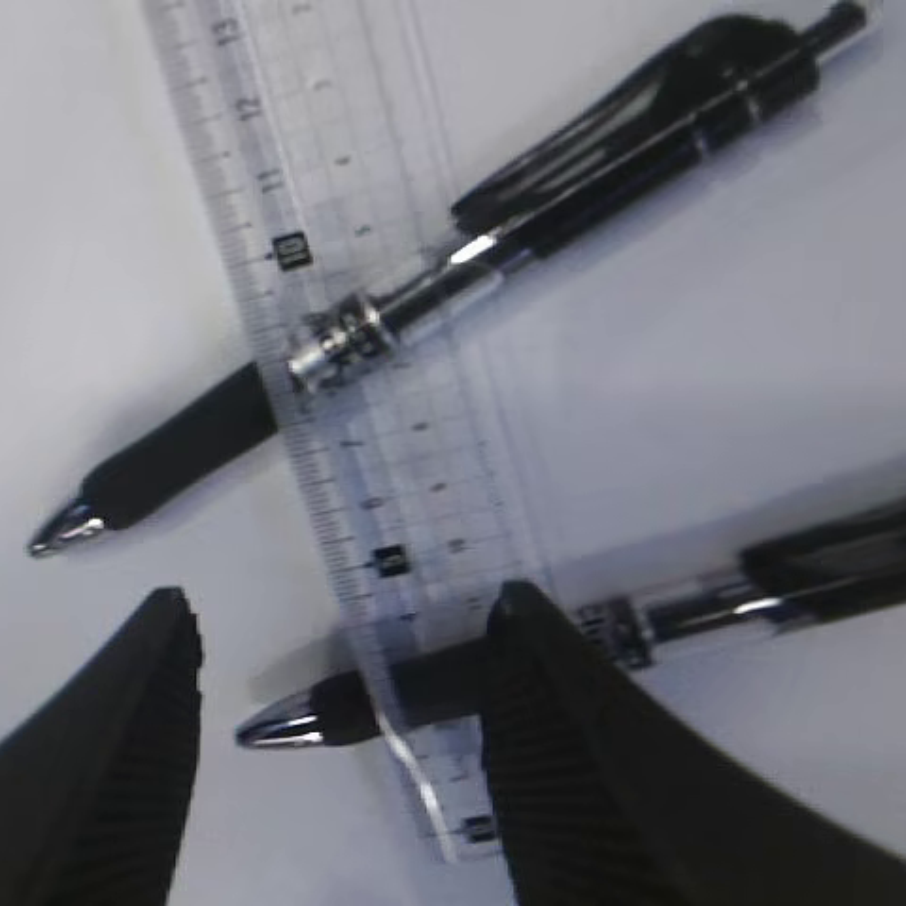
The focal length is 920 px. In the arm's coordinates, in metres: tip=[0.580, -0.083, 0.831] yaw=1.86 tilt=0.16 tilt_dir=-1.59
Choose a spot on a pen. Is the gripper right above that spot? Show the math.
Pen: pixel (737, 70)
Going straight down, the gripper lands at: (360, 499)
Offset right in the picture ≈ 0.049 m
Offset up in the picture ≈ 0.066 m
Picture right, in the arm's axes = (cos(yaw), sin(yaw)) = (cos(1.86), sin(1.86)) = (-0.285, 0.958)
Picture up, in the arm's axes = (-sin(yaw), cos(yaw)) = (-0.958, -0.285)
Move = offset right · picture right + offset up · picture up = 0.049 · (-0.285, 0.958) + 0.066 · (-0.958, -0.285) = (-0.077, 0.028) m
Goal = tip + move = (0.580, -0.083) + (-0.077, 0.028) = (0.503, -0.055) m
Length of the move = √((-0.077)² + 0.028²) = 0.082 m
Lined up (within 0.02 m)? 0.082 ≥ 0.02, so no
